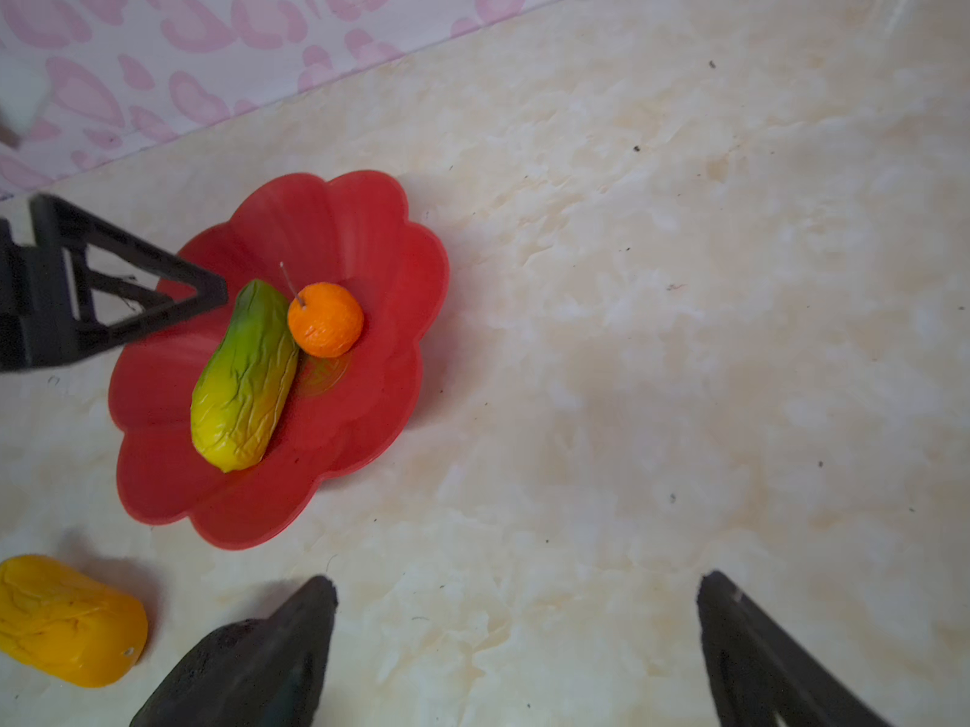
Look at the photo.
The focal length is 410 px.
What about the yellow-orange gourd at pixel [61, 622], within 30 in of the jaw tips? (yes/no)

Yes.

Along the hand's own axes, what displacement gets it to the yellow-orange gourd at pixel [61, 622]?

10.4 in left, 5.9 in down and 3.6 in forward.

